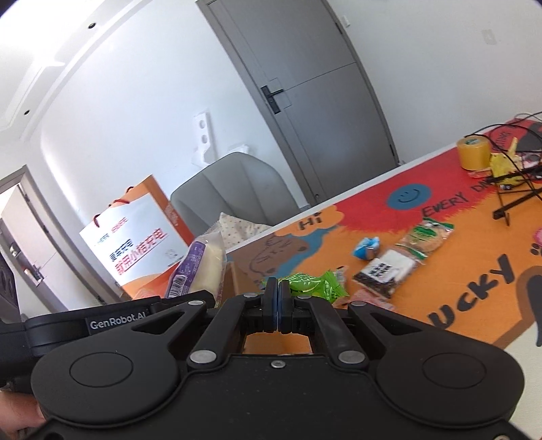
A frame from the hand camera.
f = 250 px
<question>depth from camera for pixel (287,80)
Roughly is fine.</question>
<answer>~1.7 m</answer>
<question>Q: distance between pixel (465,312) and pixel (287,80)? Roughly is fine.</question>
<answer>~1.9 m</answer>
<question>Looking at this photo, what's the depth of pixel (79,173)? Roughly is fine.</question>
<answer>~1.9 m</answer>
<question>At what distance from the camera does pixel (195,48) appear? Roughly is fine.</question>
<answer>~1.5 m</answer>
